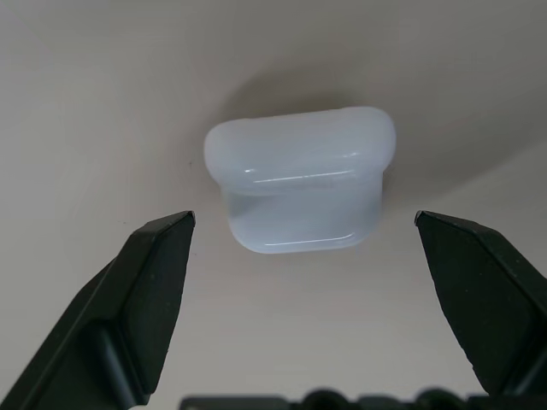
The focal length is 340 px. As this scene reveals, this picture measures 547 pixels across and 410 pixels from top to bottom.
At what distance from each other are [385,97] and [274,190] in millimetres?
40

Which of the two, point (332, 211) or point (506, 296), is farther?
point (332, 211)

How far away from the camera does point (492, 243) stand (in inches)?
2.91

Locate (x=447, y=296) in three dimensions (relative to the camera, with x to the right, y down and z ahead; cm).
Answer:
(4.4, 2.3, 8.5)

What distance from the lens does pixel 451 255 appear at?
0.083 m

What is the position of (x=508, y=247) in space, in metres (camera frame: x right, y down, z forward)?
(0.051, 0.009, 0.073)

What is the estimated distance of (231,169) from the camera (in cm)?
8.8

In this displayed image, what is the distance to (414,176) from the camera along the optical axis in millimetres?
103

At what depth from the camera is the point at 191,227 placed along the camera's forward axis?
0.320 feet

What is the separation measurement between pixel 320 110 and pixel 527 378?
0.250 ft

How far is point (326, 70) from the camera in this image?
0.294ft

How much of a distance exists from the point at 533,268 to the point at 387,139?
0.042 m

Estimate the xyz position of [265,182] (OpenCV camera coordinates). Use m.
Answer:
(-0.002, -0.007, 0.088)

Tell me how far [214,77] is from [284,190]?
0.037m

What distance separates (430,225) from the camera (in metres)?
0.091

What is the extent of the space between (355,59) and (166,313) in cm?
7.9

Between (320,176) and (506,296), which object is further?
(320,176)

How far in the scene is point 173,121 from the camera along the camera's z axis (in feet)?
0.322

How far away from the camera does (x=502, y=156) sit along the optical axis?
10.1cm
